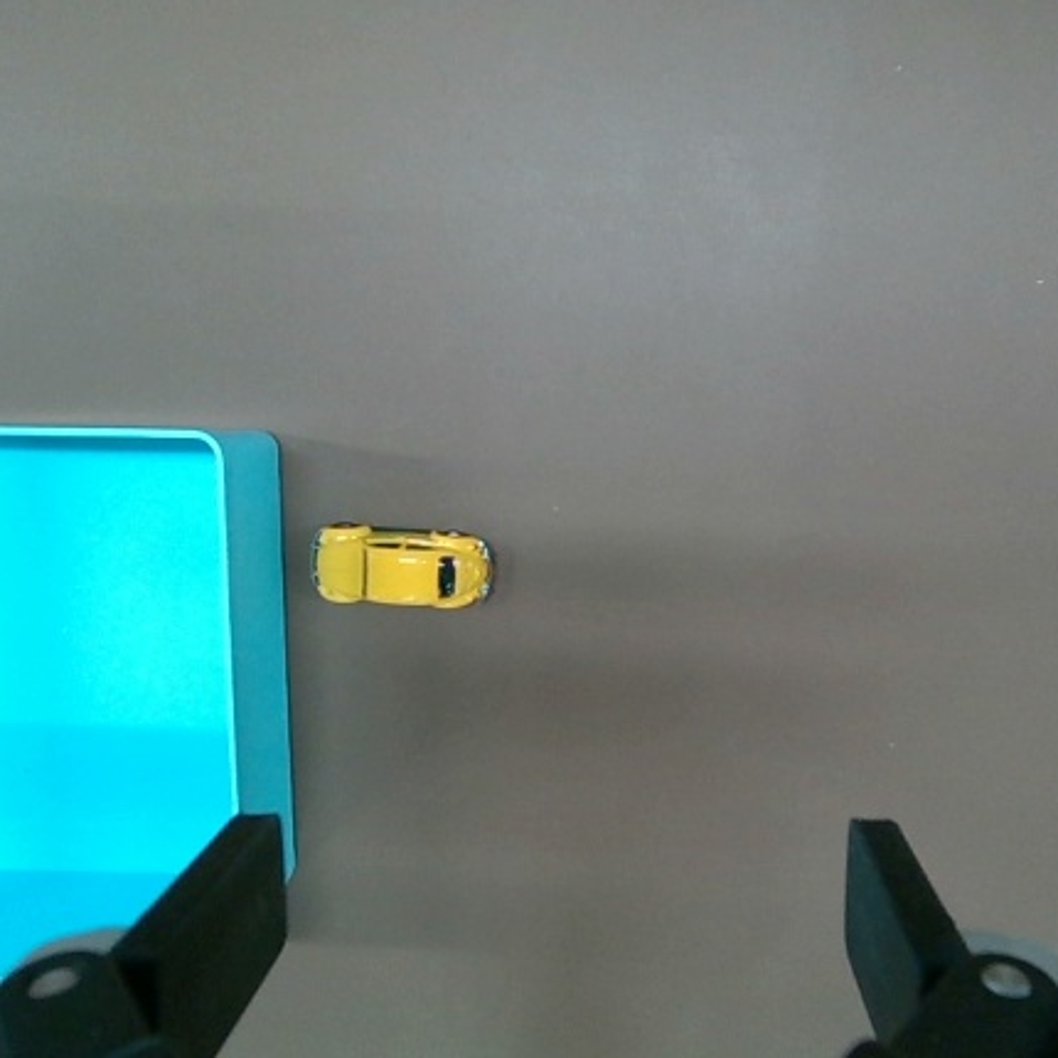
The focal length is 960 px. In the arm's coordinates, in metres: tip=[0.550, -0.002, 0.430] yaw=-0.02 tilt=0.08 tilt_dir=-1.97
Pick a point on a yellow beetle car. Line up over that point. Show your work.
Yellow beetle car: pixel (407, 567)
Going straight down, the gripper lands at: (634, 464)
Error right in the image: about -0.137 m
Error up in the image: about -0.057 m
Image right, in the arm's axes = (cos(yaw), sin(yaw)) = (cos(-0.02), sin(-0.02)) = (1.000, -0.020)
Image up, in the arm's axes = (-sin(yaw), cos(yaw)) = (0.020, 1.000)
Move = error right * image right + error up * image up = -0.137 * (1.000, -0.020) + (-0.057) * (0.020, 1.000) = (-0.138, -0.054) m
New position = tip + move = (0.550, -0.002) + (-0.138, -0.054) = (0.412, -0.056) m
Length of the move = sqrt((-0.138)^2 + (-0.054)^2) = 0.148 m
Lined up before moving (within 0.02 m)? 0.148 >= 0.02, so no
